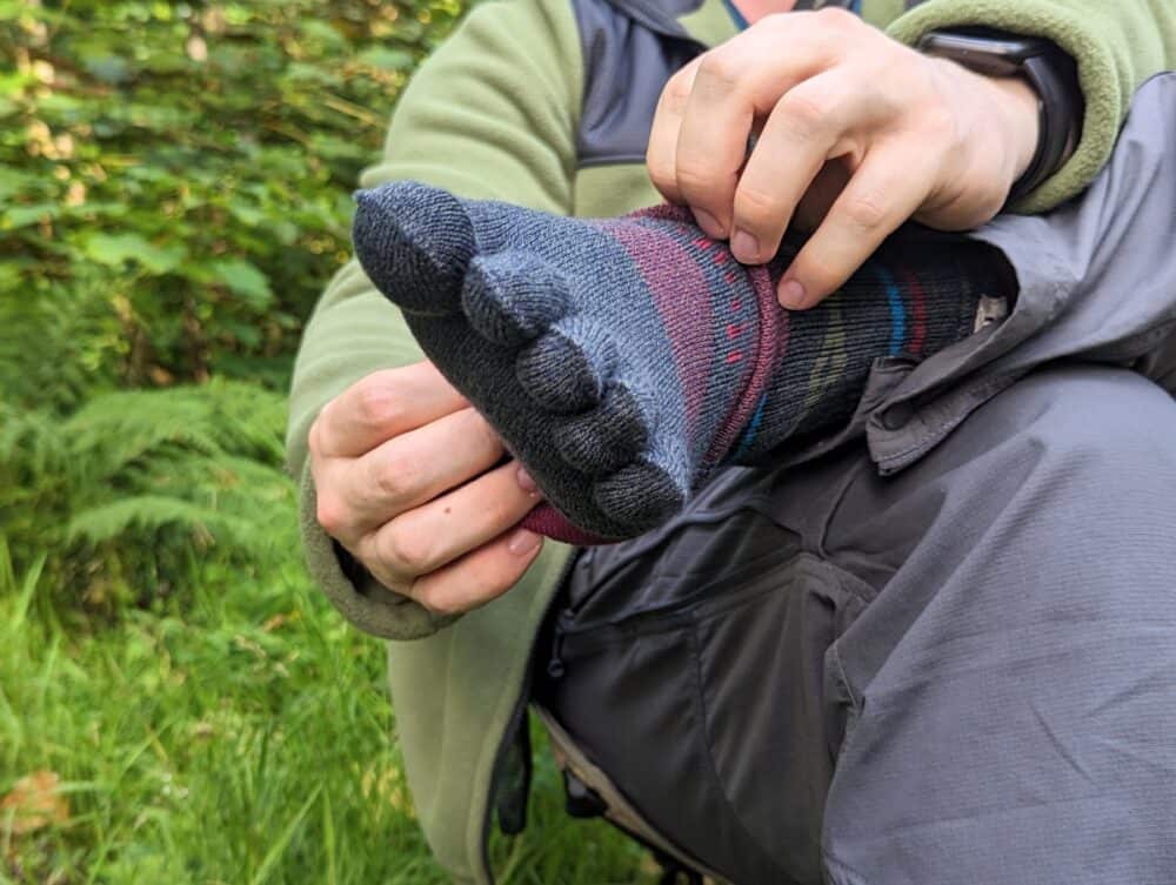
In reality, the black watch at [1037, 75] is 1.7 inches wide.
